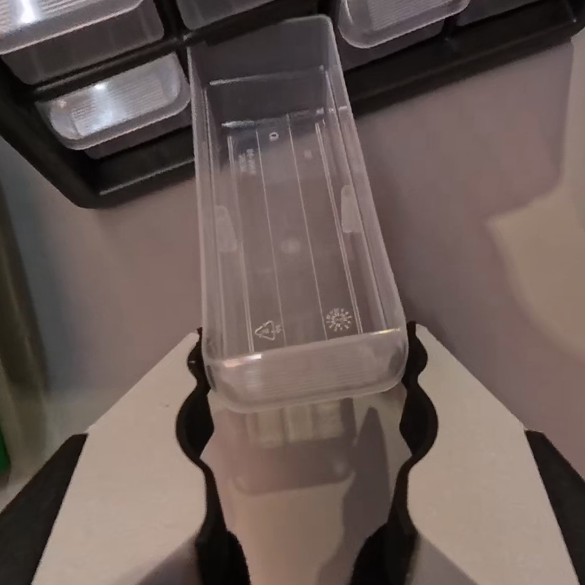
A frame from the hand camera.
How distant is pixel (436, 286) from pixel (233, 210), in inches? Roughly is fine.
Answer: about 4 in
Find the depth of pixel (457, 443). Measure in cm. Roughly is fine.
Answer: about 8 cm
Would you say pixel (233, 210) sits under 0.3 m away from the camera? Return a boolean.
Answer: true
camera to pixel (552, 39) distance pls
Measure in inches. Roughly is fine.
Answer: about 9 in
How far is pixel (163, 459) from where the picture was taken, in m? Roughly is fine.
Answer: about 0.08 m
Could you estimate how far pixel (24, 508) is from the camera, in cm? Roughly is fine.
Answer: about 7 cm
